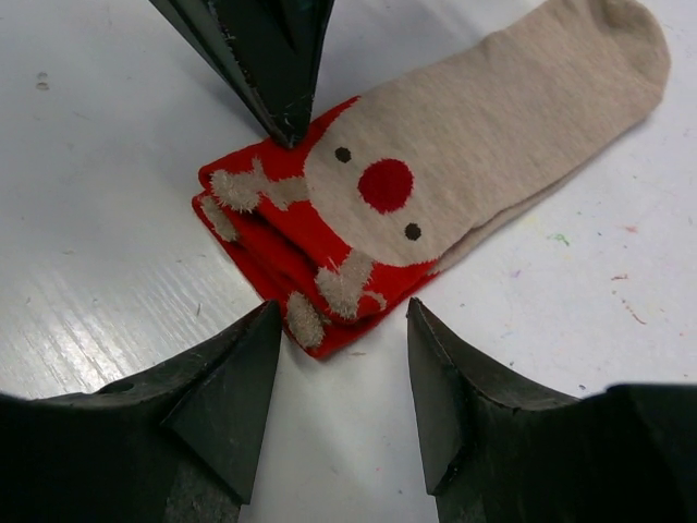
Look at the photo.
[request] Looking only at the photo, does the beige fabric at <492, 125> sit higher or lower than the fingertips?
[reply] higher
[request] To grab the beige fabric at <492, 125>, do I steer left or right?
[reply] right
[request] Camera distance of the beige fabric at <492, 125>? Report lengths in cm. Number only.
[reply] 19.8
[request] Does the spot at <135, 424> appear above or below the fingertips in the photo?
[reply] below
